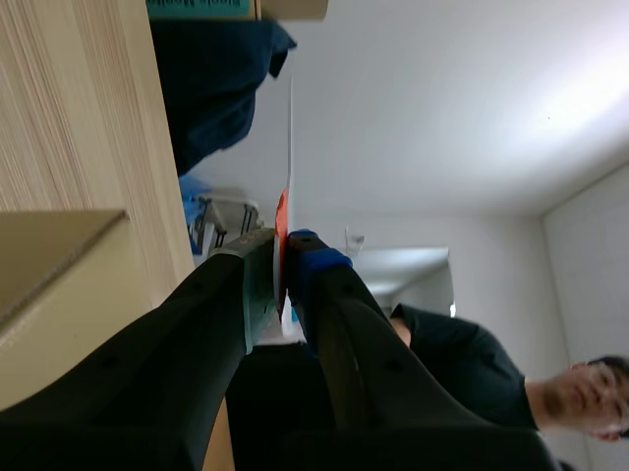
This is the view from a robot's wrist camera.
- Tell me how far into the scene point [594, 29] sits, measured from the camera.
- approximately 110.5 centimeters
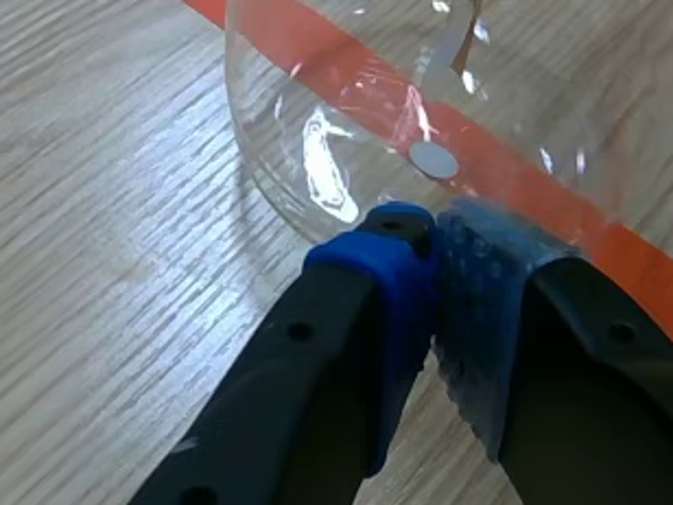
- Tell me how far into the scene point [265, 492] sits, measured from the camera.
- approximately 6.8 centimeters
